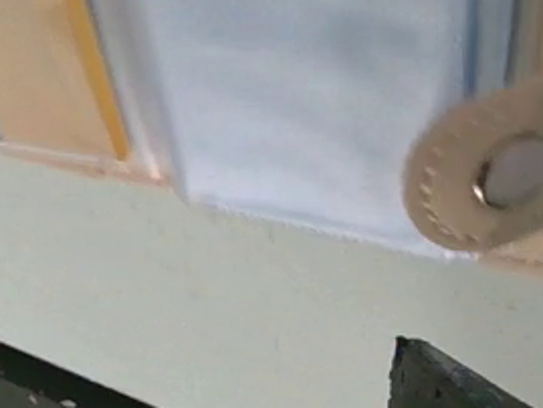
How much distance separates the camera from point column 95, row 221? 0.218 m
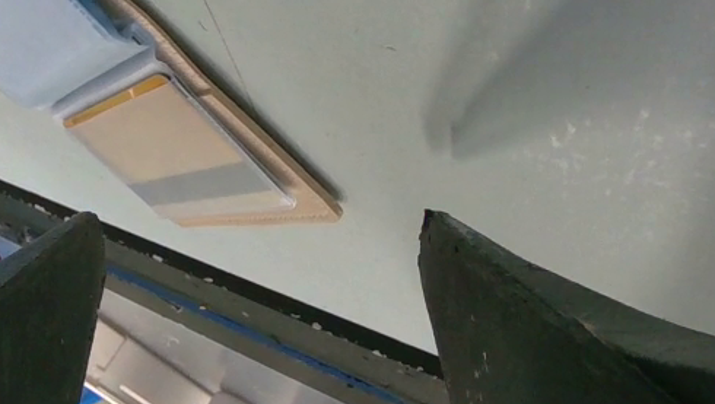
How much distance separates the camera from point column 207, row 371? 0.598 m
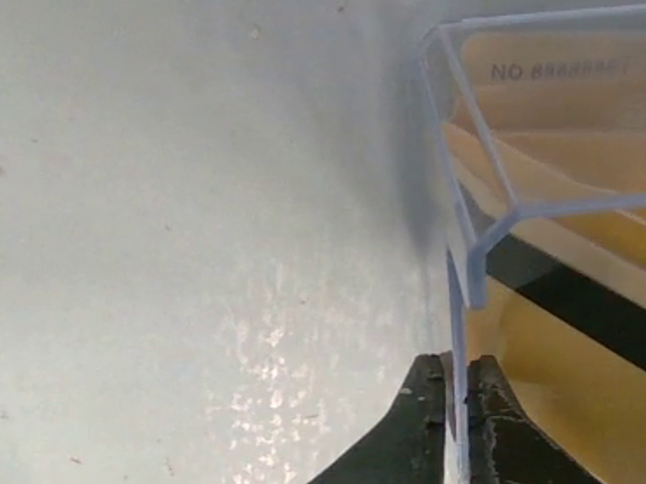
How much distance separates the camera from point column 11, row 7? 0.122 m
